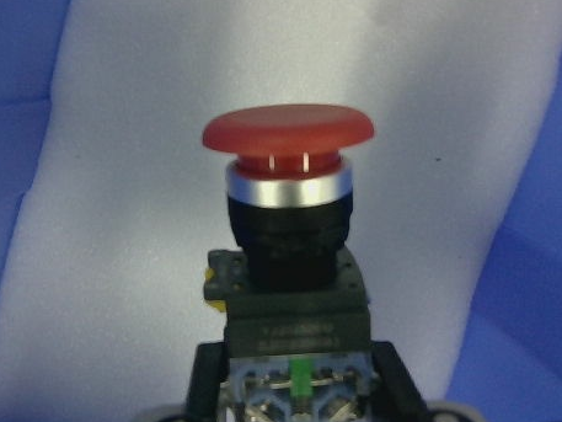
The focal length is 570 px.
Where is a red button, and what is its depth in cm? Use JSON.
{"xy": [283, 139], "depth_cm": 11.9}
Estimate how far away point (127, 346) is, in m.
0.213
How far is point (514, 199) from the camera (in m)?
0.214
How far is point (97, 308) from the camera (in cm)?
21.0
